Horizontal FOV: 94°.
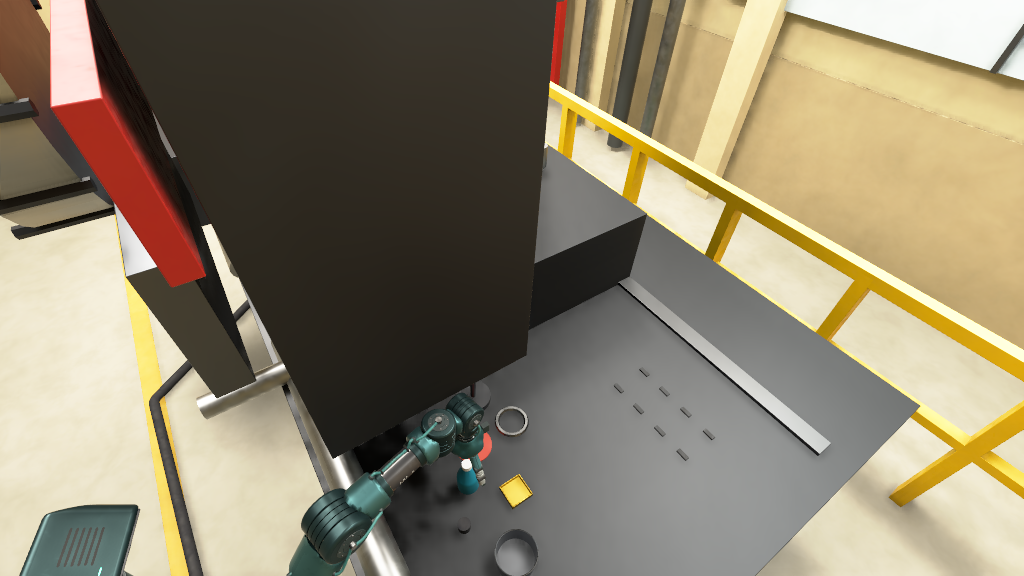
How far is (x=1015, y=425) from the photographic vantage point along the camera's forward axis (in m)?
1.83

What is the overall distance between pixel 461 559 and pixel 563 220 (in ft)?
3.88

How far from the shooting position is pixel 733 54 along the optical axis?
3529 millimetres

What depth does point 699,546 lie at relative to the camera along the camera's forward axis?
1.35m

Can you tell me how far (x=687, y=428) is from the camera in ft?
5.29

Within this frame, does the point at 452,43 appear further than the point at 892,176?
No

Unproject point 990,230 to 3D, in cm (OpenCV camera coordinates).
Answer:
(284.0, -34.1, 281.8)

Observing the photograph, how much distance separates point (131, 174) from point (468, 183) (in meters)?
0.45

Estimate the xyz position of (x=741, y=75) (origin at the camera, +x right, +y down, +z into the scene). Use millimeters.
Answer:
(1711, -1584, 3539)

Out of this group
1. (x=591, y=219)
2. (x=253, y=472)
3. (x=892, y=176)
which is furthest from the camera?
(x=892, y=176)

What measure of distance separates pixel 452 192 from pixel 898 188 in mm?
3561

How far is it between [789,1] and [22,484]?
517.8 cm

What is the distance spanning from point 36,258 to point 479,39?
439.7 cm

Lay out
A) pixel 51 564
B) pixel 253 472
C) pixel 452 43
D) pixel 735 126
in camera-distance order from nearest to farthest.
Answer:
pixel 452 43, pixel 51 564, pixel 253 472, pixel 735 126

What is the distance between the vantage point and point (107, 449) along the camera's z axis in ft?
8.03

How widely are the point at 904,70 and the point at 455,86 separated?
3462 millimetres

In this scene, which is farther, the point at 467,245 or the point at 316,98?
the point at 467,245

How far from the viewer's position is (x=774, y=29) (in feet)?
10.77

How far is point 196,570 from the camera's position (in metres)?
2.04

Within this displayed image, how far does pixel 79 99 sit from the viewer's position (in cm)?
43.7

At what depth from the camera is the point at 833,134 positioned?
332.4cm

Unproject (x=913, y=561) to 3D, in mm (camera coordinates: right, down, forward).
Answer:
(1849, 1260, 2187)

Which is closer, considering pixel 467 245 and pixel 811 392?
pixel 467 245
